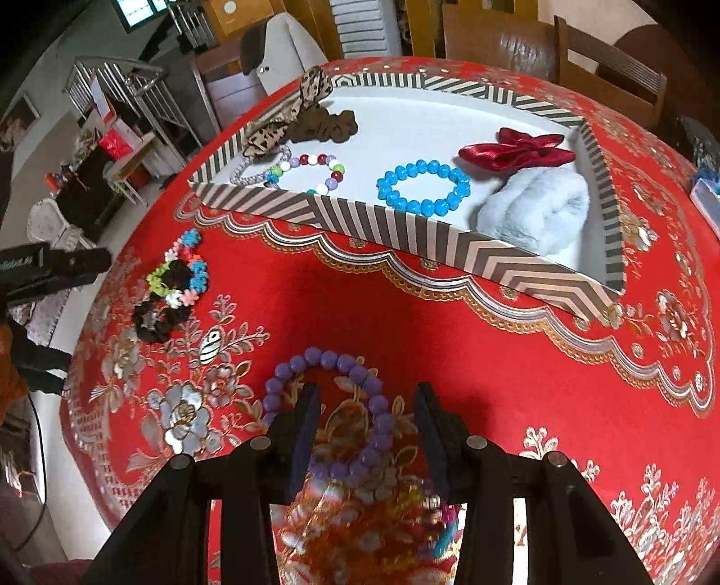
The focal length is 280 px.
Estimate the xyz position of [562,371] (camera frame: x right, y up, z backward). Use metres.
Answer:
(0.107, -0.028, -0.119)

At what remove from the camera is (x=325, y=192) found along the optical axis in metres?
0.190

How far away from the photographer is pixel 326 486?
0.391 ft

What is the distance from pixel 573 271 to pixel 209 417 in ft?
0.697

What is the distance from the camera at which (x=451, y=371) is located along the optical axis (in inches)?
5.21

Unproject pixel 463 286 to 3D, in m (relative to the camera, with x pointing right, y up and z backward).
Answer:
(0.056, 0.019, -0.149)

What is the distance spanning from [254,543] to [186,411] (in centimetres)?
13.9

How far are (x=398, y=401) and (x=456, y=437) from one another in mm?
51

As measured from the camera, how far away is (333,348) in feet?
0.484

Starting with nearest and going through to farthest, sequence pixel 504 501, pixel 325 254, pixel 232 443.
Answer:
1. pixel 504 501
2. pixel 232 443
3. pixel 325 254

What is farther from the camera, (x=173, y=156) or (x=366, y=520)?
(x=173, y=156)

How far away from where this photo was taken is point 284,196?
0.156m

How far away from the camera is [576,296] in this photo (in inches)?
4.40

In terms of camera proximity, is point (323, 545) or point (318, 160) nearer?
point (323, 545)

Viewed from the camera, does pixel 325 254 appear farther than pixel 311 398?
Yes

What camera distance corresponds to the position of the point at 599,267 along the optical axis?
118 mm

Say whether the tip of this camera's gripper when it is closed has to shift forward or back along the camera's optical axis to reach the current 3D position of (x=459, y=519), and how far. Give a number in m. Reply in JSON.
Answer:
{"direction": "back", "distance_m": 0.030}

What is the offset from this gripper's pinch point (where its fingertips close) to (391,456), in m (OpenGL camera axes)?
(0.013, -0.029, 0.009)

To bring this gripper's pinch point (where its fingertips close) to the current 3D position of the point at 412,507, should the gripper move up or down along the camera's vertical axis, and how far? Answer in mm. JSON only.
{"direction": "down", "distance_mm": 53}

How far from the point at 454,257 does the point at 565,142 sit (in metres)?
0.224

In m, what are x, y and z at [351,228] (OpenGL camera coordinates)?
(-0.007, 0.055, -0.162)

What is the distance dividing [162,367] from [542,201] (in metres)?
0.264

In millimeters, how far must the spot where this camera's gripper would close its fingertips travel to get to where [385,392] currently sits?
11

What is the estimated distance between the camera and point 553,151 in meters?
0.129

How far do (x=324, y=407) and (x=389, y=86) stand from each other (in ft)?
1.103

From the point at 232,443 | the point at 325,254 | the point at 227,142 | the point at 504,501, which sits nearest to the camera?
the point at 504,501

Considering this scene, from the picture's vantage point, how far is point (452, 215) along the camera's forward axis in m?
0.166
